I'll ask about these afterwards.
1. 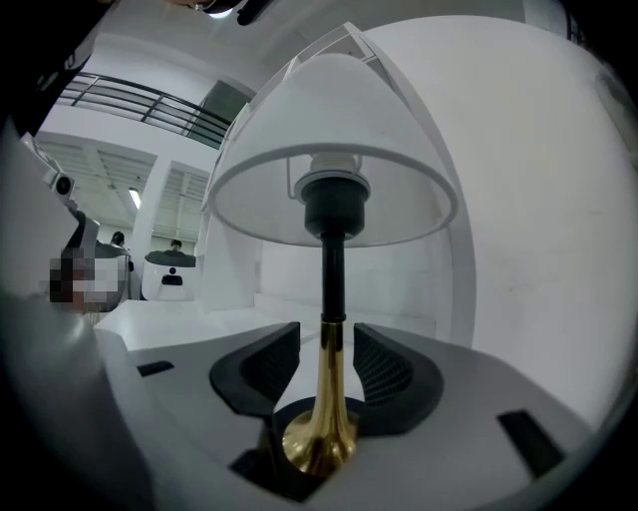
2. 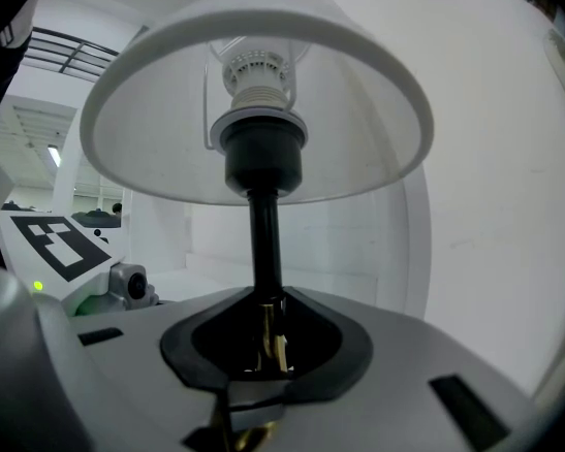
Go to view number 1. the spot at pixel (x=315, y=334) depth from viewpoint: 0.40 m
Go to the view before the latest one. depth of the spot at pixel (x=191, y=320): 0.40 m
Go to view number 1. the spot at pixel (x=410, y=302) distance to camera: 0.30 m
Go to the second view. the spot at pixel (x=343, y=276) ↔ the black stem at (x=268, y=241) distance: 0.30 m
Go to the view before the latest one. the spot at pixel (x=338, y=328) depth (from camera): 0.09 m
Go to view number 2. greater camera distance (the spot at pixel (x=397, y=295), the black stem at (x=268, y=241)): the spot at pixel (x=397, y=295)
